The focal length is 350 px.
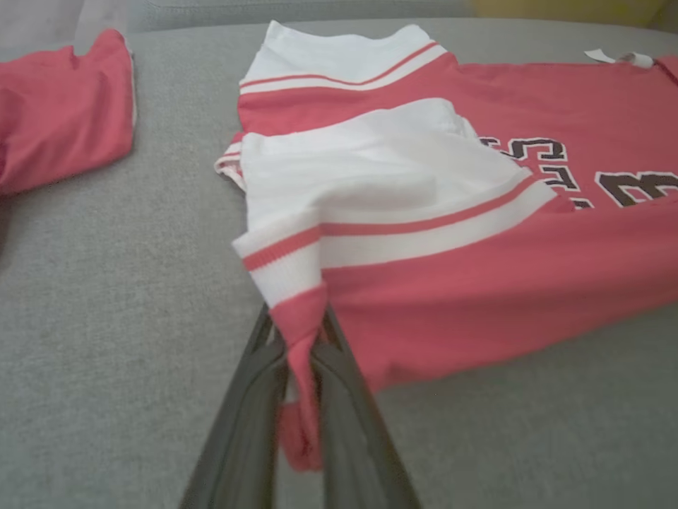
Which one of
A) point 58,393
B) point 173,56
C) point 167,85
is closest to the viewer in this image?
point 58,393

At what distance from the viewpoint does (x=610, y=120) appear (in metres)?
0.27

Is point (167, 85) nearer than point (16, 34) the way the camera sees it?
Yes

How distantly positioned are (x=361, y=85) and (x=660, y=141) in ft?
0.71

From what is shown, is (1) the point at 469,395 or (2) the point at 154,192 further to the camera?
(2) the point at 154,192

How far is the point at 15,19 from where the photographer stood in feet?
3.42

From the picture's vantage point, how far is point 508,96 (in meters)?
0.27

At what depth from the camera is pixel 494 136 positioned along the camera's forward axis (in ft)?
0.76

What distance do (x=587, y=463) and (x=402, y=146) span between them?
0.16 meters

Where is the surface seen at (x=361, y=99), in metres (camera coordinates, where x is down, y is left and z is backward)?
(-0.104, -0.014, -0.239)

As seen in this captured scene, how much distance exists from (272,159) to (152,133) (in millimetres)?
89

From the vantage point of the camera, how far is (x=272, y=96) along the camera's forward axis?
0.733ft

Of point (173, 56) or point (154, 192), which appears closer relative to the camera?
point (154, 192)

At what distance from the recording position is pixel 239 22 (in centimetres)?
46.3

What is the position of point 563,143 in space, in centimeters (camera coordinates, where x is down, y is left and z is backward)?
(-7.2, -14.6, -24.2)

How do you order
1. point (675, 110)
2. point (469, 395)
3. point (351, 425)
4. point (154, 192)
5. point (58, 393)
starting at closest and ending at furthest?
point (351, 425)
point (58, 393)
point (469, 395)
point (154, 192)
point (675, 110)

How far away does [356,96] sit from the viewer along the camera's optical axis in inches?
9.35

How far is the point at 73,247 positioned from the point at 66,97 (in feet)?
0.34

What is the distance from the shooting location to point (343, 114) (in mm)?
225

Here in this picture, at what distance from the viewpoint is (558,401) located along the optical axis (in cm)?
15.6

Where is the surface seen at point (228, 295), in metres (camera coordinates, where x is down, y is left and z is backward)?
(0.019, 0.050, -0.150)

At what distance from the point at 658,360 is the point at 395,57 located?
25.0cm

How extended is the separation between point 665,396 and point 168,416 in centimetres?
22.3
